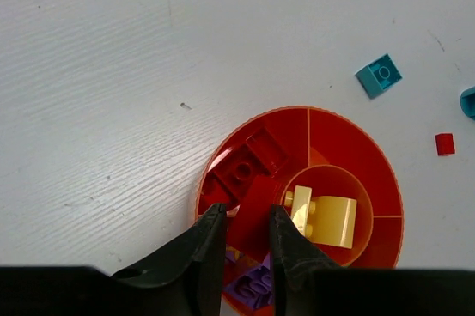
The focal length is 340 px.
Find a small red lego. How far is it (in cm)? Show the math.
Pixel: (443, 140)
Edge pixels: (443, 133), (446, 155)
Span in the image = sqrt((446 - 443)**2 + (155 - 133)**2) = 22 px
Real span ~ 2.4 cm
Distance = focal length * real span / span in the image = 340 * 2.4 / 22 = 37.1 cm
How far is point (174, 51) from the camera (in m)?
0.31
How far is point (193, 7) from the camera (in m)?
0.32
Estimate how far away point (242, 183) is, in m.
0.22
